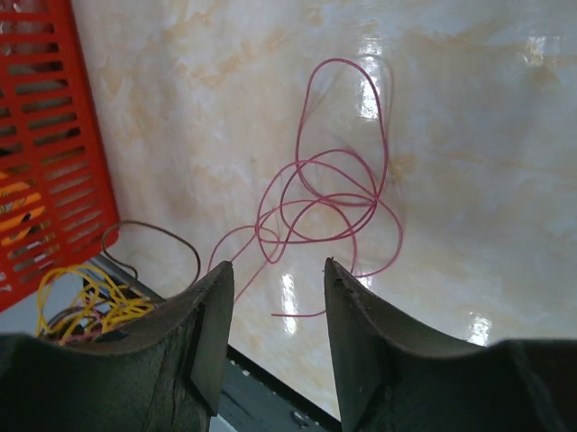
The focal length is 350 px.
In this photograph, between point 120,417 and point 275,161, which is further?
point 275,161

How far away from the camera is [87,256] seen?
38.1 centimetres

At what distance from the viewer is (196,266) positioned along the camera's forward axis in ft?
1.059

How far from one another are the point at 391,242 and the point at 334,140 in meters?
0.057

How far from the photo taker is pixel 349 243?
0.192 meters

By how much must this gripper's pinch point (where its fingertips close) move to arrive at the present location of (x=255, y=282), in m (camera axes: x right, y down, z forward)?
(-0.021, 0.028, 0.120)

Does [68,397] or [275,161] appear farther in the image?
[275,161]

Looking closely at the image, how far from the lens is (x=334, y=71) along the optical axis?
0.159 m

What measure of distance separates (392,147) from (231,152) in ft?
0.365

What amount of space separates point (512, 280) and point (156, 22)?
0.815ft

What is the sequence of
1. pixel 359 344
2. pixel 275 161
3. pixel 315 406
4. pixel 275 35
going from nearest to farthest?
1. pixel 359 344
2. pixel 275 35
3. pixel 275 161
4. pixel 315 406

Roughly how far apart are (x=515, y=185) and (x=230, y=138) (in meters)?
0.158

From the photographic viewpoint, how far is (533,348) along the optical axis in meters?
0.033

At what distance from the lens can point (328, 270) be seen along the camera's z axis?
0.137 m

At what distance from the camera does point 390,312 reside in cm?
9.1

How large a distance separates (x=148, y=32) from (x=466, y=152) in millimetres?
217

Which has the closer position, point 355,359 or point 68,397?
point 68,397

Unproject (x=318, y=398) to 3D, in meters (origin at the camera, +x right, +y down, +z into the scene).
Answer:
(0.024, 0.140, 0.275)

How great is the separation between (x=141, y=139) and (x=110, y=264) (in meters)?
0.266

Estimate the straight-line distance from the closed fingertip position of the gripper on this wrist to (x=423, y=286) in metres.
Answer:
0.074

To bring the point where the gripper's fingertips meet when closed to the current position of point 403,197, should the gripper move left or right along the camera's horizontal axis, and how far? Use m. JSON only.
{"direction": "right", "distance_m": 0.056}

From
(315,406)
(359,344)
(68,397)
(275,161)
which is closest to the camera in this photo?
(68,397)

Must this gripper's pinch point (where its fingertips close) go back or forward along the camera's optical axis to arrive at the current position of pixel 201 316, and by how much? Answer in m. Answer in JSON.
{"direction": "back", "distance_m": 0.061}

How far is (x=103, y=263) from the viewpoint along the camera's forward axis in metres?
0.504

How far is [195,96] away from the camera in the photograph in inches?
9.05

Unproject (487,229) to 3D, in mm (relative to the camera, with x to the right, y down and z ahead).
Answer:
(80, 4, 141)

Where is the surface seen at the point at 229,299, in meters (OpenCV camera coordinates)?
(-0.022, 0.030, 0.130)
